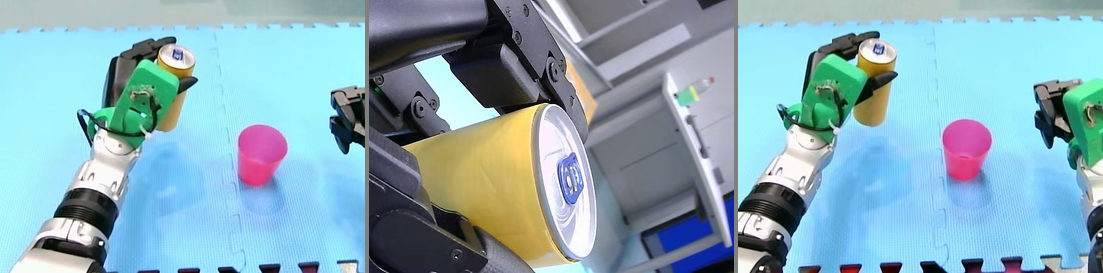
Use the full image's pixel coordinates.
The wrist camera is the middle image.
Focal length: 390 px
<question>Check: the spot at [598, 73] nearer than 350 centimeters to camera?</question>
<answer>Yes</answer>
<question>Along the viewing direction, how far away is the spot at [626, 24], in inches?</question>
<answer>92.7 inches</answer>
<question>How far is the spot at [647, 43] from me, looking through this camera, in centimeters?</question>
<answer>235.5 centimeters</answer>
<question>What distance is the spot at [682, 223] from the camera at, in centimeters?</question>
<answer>239.4 centimeters</answer>
